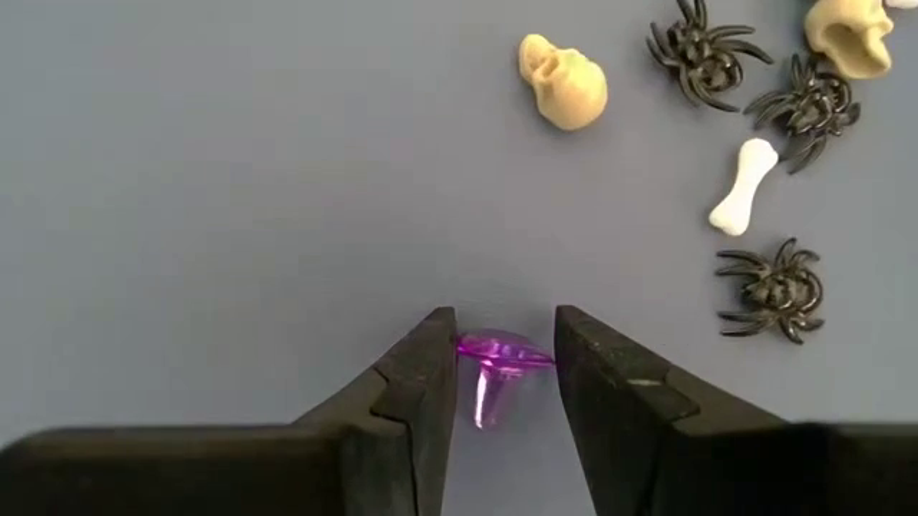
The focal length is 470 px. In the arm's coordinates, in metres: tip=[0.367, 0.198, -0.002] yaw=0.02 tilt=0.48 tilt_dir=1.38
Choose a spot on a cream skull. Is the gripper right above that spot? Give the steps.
Cream skull: pixel (564, 82)
Going straight down, the gripper lands at: (503, 335)
Error right in the picture ~ 0.011 m
Error up in the picture ~ 0.056 m
Picture right, in the arm's axes = (cos(yaw), sin(yaw)) = (cos(0.02), sin(0.02)) = (1.000, 0.020)
Picture up, in the arm's axes = (-sin(yaw), cos(yaw)) = (-0.020, 1.000)
Move = error right * picture right + error up * picture up = 0.011 * (1.000, 0.020) + 0.056 * (-0.020, 1.000) = (0.010, 0.056) m
Goal = tip + move = (0.367, 0.198) + (0.010, 0.056) = (0.377, 0.254) m
Distance to move = sqrt(0.010**2 + 0.056**2) = 0.057 m
Lined up (within 0.02 m)? 0.057 >= 0.02, so no
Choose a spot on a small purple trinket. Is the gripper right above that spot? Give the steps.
Small purple trinket: pixel (494, 364)
Going straight down, the gripper lands at: (503, 335)
Error right in the picture ~ -0.002 m
Error up in the picture ~ -0.007 m
Picture right, in the arm's axes = (cos(yaw), sin(yaw)) = (cos(0.02), sin(0.02)) = (1.000, 0.020)
Picture up, in the arm's axes = (-sin(yaw), cos(yaw)) = (-0.020, 1.000)
Move = error right * picture right + error up * picture up = -0.002 * (1.000, 0.020) + (-0.007) * (-0.020, 1.000) = (-0.002, -0.007) m
Goal = tip + move = (0.367, 0.198) + (-0.002, -0.007) = (0.365, 0.191) m
Distance to move = sqrt((-0.002)**2 + (-0.007)**2) = 0.007 m
Lined up (within 0.02 m)? 0.007 < 0.02, so yes
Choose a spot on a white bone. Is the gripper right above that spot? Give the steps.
White bone: pixel (743, 187)
Going straight down, the gripper lands at: (503, 335)
Error right in the picture ~ 0.062 m
Error up in the picture ~ 0.037 m
Picture right, in the arm's axes = (cos(yaw), sin(yaw)) = (cos(0.02), sin(0.02)) = (1.000, 0.020)
Picture up, in the arm's axes = (-sin(yaw), cos(yaw)) = (-0.020, 1.000)
Move = error right * picture right + error up * picture up = 0.062 * (1.000, 0.020) + 0.037 * (-0.020, 1.000) = (0.061, 0.038) m
Goal = tip + move = (0.367, 0.198) + (0.061, 0.038) = (0.428, 0.236) m
Distance to move = sqrt(0.061**2 + 0.038**2) = 0.072 m
Lined up (within 0.02 m)? 0.072 >= 0.02, so no
